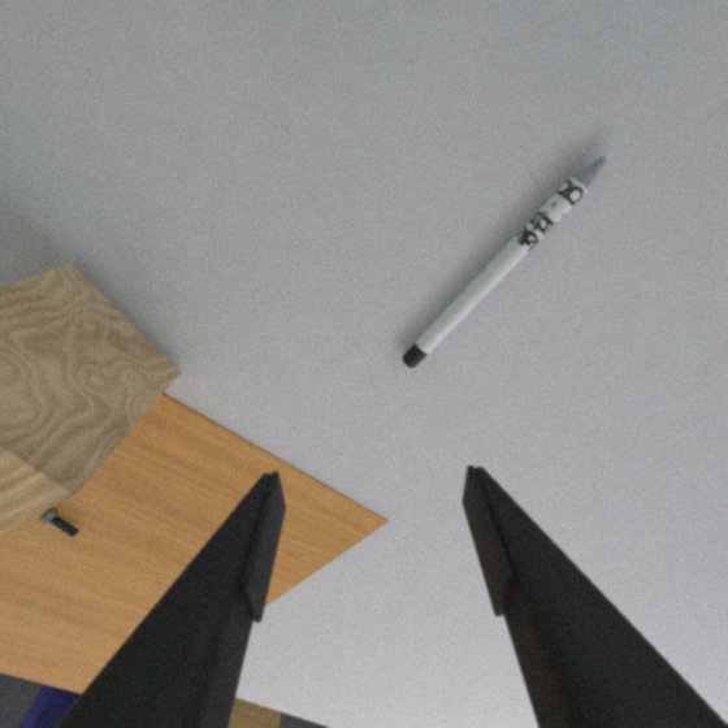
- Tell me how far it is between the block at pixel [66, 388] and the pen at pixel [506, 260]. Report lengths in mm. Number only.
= 151
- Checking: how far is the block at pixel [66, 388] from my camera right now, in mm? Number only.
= 113
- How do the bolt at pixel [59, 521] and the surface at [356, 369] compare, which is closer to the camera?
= surface at [356, 369]
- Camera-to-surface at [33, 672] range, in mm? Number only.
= 342
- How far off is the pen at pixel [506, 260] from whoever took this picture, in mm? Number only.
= 124
